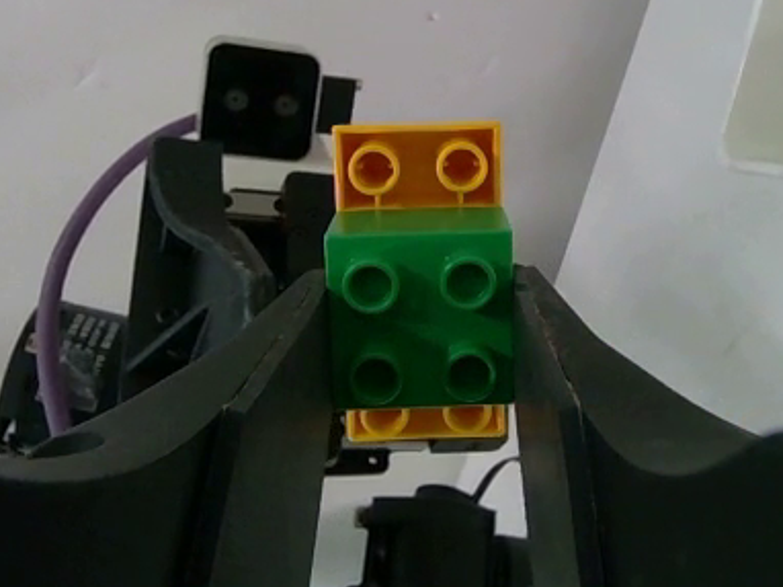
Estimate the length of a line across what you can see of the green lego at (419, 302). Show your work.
True size ≈ 3.3 cm
Edge pixels: (418, 211), (422, 406)
Size in pixels = √((422 − 418)² + (406 − 211)²) = 195 px
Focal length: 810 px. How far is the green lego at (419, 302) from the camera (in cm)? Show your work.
Depth = focal length × true size / size in pixels = 810 × 3.3 / 195 = 13.7 cm
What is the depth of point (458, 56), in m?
0.731
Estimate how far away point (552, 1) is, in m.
0.731
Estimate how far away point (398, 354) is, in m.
0.135
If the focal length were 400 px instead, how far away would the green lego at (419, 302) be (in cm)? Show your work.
Depth = focal length × true size / size in pixels = 400 × 3.3 / 195 = 6.8 cm
